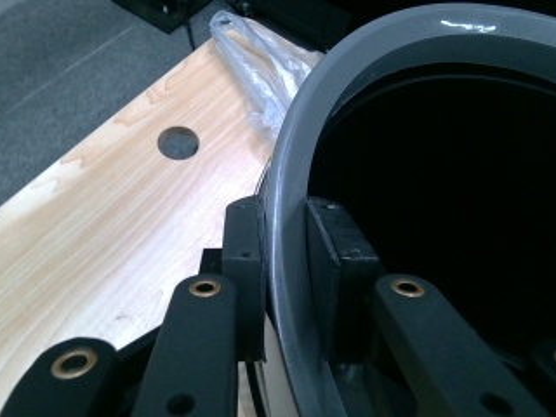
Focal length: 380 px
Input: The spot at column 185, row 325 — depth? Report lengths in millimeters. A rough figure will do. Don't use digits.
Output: fifty-nine millimetres
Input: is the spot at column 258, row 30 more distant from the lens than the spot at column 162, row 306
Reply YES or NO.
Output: YES
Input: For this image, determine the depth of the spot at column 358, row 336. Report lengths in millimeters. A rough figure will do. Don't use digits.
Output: eighty millimetres
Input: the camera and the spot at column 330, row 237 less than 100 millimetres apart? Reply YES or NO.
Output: YES
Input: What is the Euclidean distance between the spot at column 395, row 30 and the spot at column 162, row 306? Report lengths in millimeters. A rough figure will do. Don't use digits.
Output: three hundred five millimetres
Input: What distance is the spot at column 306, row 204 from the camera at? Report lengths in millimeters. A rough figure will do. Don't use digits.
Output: ninety-nine millimetres
